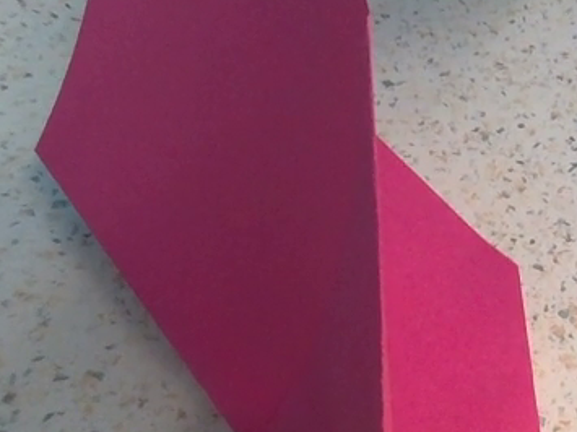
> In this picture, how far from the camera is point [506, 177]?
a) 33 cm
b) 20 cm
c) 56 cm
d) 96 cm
b) 20 cm
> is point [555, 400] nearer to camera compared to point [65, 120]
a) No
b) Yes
b) Yes
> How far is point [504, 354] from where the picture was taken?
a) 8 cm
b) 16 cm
b) 16 cm
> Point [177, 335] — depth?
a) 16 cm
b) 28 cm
a) 16 cm
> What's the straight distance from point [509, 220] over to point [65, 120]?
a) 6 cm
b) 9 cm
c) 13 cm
c) 13 cm
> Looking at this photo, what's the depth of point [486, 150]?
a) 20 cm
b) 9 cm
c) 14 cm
a) 20 cm
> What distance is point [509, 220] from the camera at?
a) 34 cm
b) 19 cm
b) 19 cm
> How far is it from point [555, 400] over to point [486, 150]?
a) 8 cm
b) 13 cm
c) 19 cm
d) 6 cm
a) 8 cm
